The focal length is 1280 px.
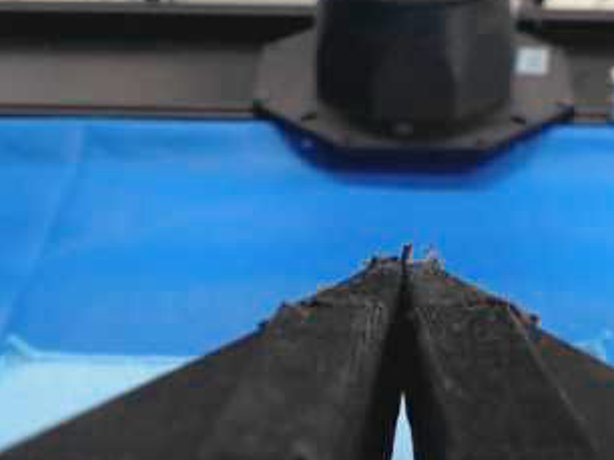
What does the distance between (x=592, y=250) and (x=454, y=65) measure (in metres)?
0.147

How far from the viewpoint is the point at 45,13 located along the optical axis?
978 mm

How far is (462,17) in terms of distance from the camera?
750 mm

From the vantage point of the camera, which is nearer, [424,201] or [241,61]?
[424,201]

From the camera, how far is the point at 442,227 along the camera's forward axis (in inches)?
28.48

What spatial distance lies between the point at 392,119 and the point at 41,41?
1.072ft

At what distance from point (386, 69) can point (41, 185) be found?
22.0 centimetres

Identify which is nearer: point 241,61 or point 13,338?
point 13,338

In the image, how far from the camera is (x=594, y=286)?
26.24 inches

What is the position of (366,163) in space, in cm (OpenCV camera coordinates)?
(3.7, -4.1, 79.4)

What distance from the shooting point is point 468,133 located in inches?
31.02

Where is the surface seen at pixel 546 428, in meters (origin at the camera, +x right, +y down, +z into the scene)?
(0.017, 0.014, 0.091)

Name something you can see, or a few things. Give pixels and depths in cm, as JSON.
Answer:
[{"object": "towel", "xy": [35, 402], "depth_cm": 59.8}]

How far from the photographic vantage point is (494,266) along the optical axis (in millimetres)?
686

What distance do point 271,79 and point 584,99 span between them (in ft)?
0.703

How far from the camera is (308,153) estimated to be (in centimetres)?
80.8

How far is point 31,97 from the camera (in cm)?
88.9
